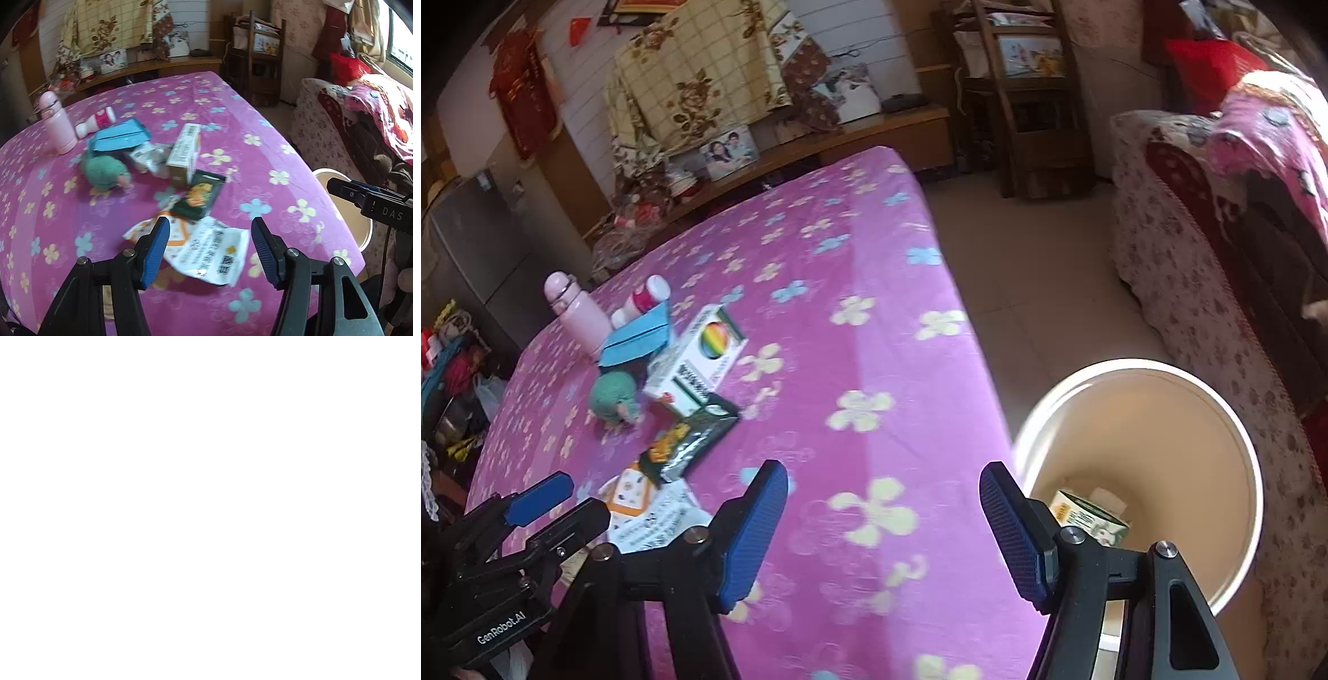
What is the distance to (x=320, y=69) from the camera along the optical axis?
1080 millimetres

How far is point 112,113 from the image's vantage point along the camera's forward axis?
0.360 meters

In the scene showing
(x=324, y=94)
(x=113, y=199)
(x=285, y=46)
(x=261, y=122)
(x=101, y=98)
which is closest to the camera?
(x=113, y=199)

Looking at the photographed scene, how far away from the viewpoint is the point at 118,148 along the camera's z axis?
0.826ft

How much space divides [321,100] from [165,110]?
2.340 ft

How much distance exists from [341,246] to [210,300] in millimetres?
209

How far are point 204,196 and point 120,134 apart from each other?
0.192m

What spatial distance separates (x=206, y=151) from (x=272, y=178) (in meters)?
0.126

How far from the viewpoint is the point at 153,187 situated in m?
0.248

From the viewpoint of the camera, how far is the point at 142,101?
0.479 metres

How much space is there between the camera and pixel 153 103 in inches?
17.99

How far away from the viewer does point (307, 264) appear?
2.34 inches

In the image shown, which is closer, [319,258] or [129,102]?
[319,258]

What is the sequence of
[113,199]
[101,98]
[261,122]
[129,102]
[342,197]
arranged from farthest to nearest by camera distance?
1. [101,98]
2. [129,102]
3. [261,122]
4. [113,199]
5. [342,197]

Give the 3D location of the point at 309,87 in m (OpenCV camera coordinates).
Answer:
(0.559, -0.448, 0.708)

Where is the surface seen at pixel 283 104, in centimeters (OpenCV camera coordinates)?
(79.6, -66.9, 151.3)

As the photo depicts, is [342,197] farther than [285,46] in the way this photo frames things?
No

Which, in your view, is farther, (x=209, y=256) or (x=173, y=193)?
(x=173, y=193)

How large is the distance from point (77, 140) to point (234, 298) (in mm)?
476

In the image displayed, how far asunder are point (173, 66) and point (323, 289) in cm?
149.1

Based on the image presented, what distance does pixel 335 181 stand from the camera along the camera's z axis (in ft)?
0.458

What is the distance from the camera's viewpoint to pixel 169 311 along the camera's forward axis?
129 millimetres

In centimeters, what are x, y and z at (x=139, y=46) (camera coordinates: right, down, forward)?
(-62.5, -113.5, 114.7)
